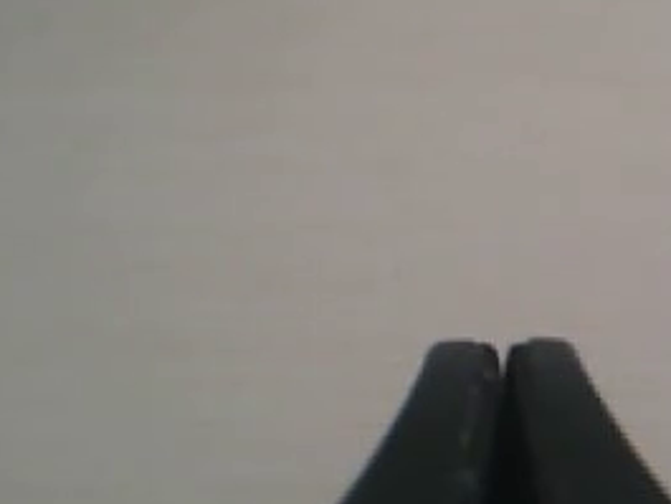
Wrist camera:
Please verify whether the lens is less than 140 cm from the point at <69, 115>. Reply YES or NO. YES
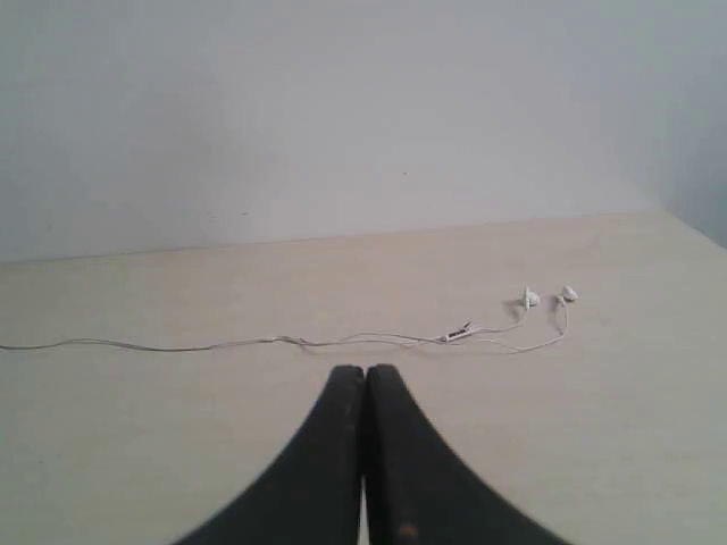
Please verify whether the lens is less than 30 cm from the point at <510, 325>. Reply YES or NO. NO
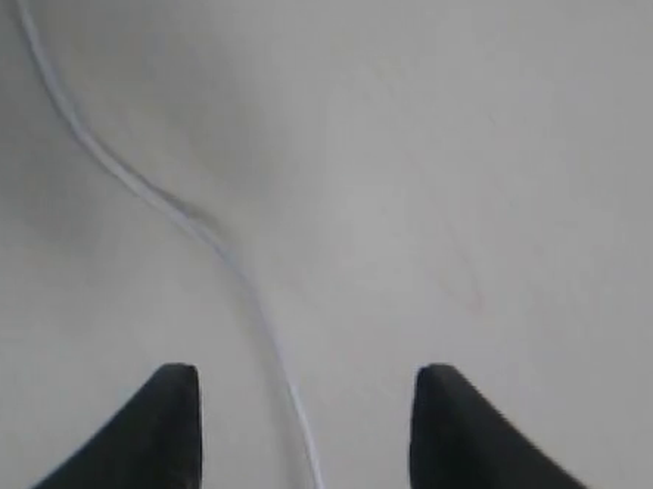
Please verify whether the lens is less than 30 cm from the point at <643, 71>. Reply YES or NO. YES
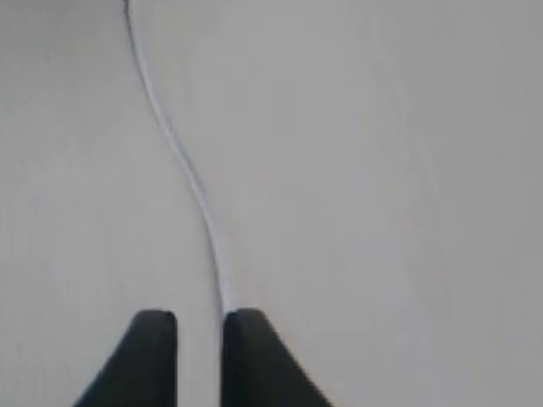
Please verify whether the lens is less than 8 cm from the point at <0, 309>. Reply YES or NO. NO
